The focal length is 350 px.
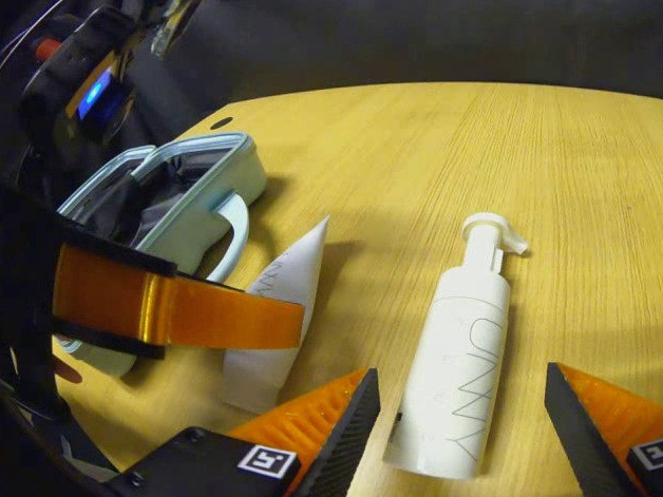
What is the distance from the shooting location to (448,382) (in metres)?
0.136

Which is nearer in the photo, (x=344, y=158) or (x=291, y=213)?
(x=291, y=213)

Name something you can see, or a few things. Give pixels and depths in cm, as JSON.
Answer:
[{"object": "wooden table", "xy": [628, 263], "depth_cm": 17.7}, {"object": "tube", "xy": [294, 271], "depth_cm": 24.2}, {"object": "white pump bottle", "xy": [459, 358], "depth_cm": 14.3}, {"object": "suitcase", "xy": [190, 194], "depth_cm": 29.0}]

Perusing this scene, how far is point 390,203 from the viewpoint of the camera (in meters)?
0.329

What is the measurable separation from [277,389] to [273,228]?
19.4cm

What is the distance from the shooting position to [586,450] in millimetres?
65

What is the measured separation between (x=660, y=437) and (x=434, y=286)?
19.2cm

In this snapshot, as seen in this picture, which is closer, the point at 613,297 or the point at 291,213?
the point at 613,297

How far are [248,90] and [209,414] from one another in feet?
2.799

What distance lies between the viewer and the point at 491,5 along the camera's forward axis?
40.5cm

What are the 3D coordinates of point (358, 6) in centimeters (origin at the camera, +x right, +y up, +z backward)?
(-0.4, 53.7, -52.1)

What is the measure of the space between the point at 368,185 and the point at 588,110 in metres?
0.375

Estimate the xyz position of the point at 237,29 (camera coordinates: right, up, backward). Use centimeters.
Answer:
(-30.4, 58.2, -65.7)

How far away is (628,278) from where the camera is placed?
170 mm

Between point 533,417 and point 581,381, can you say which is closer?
point 581,381

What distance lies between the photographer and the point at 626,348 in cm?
13.9

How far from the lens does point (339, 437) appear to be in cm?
9.8

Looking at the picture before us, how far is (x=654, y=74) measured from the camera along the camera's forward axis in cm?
32.3
